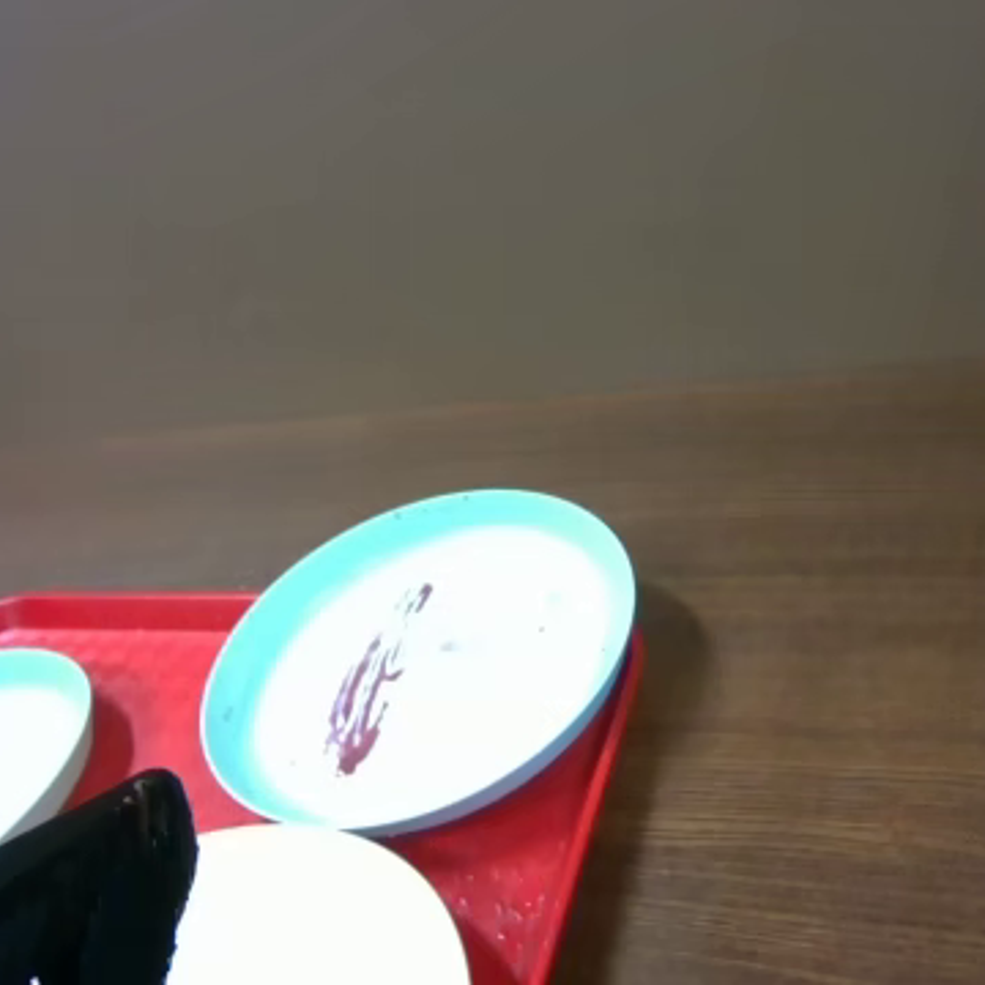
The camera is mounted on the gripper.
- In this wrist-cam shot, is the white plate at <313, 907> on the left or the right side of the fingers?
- Left
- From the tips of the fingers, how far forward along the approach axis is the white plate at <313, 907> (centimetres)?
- About 12.7cm
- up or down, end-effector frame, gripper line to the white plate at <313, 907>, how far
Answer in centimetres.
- 16.6cm down
